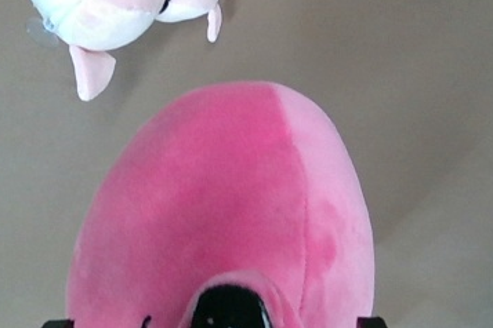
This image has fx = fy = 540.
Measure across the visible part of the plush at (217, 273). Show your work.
Actual size ≈ 12.8 cm
Endpoints: (69, 273), (373, 273)
Size in pixels = 373 − 69 = 304 px
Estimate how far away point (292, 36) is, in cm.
53.9
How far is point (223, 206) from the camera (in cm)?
20.6
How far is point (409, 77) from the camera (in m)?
0.556
